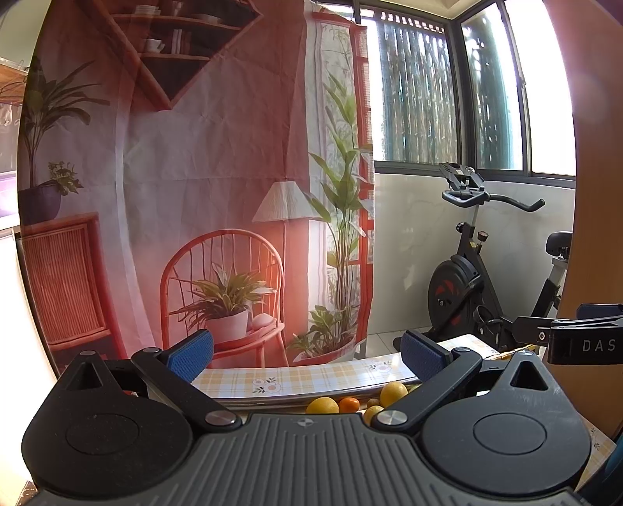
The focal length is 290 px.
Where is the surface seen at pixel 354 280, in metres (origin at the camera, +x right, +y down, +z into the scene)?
(0.203, 0.067, 1.181)

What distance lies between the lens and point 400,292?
1692 millimetres

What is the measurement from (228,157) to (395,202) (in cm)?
109.9

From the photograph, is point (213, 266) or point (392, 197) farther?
point (392, 197)

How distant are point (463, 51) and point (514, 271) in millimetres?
1519

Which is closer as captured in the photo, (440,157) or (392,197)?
(392,197)

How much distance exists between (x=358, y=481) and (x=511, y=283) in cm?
158.8

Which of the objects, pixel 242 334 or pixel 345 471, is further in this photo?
pixel 242 334

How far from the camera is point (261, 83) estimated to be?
2.383ft

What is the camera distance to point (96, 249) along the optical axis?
537 mm

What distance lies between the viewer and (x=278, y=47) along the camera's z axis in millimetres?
728

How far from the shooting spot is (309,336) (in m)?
1.085

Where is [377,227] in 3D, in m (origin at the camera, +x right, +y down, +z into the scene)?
(0.399, -0.207, 1.568)

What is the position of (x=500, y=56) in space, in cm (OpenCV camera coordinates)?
(119.1, -126.8, 110.9)

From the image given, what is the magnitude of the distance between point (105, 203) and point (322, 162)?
27.23 inches

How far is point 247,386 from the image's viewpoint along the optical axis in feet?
1.966

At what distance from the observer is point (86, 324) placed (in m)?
0.540

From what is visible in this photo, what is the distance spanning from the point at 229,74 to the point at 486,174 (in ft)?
5.129

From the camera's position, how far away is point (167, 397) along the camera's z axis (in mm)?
68

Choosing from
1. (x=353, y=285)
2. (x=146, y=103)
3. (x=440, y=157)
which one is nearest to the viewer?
(x=146, y=103)

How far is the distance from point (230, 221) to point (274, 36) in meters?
0.617

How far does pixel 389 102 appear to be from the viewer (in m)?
1.575

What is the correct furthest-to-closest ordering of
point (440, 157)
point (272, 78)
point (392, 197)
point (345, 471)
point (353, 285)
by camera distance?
1. point (440, 157)
2. point (392, 197)
3. point (353, 285)
4. point (272, 78)
5. point (345, 471)
